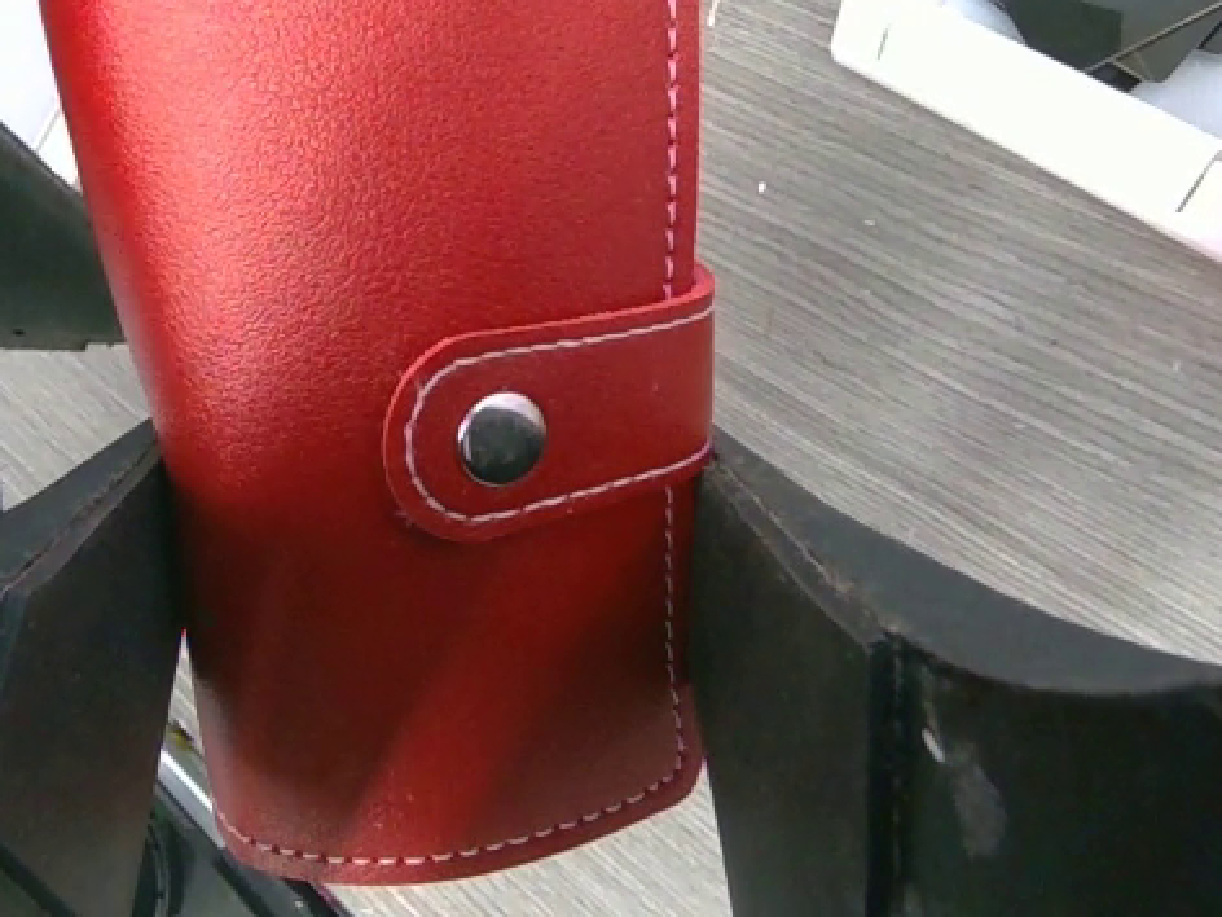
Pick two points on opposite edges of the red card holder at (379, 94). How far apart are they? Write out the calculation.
Physical size: about 6.0 cm
Edge pixels: (157, 422), (711, 363)
Size in pixels = sqrt((711 - 157)^2 + (422 - 363)^2) = 557 px
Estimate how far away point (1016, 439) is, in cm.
31.9
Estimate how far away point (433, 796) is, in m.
0.122
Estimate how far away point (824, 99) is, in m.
0.364
